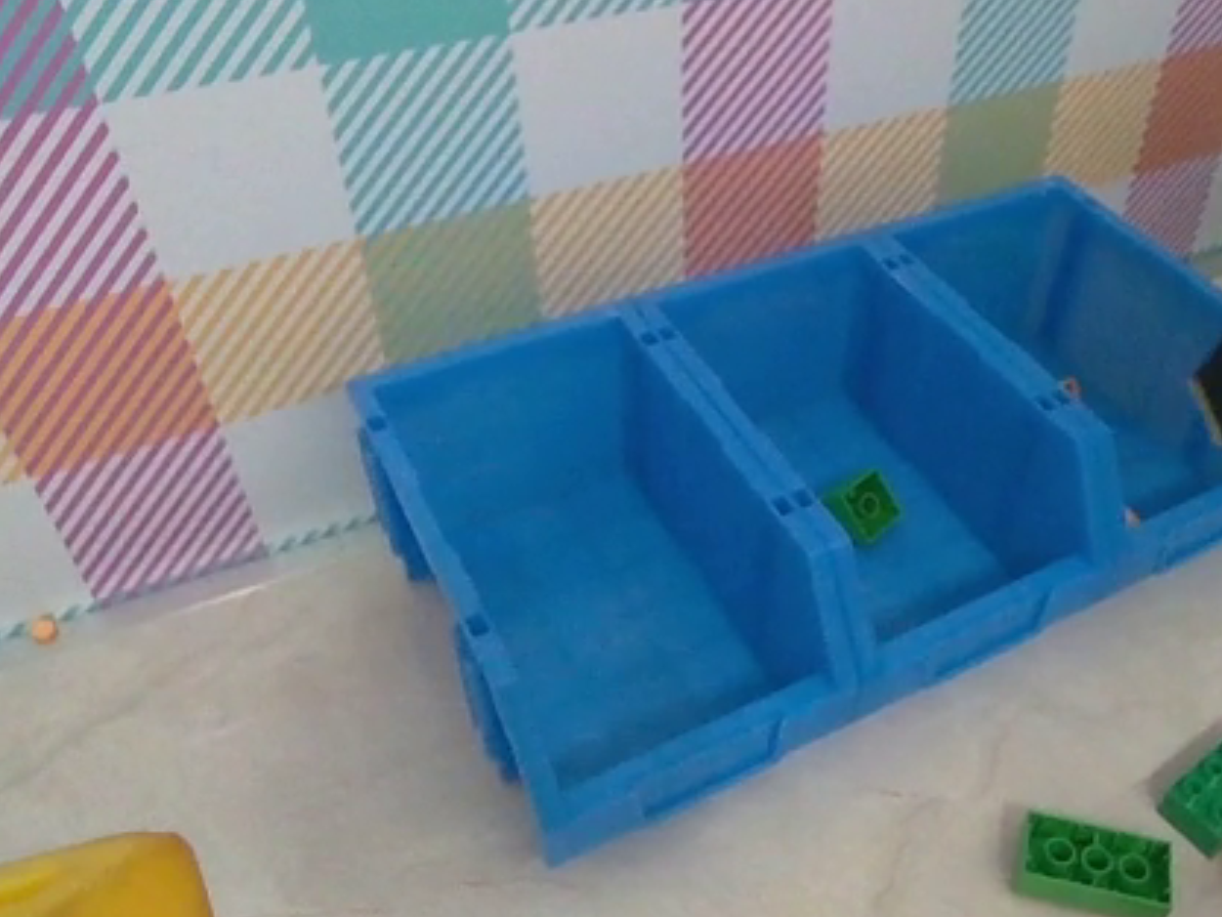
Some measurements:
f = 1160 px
With only a small cloth at hand, which would be harder to cover completely, the green brick near (1071, 865) or the blue plastic three-part bin near (602, 479)? the blue plastic three-part bin
Would the gripper need to open wider for the green brick near (1071, 865) than for the blue plastic three-part bin near (602, 479)? no
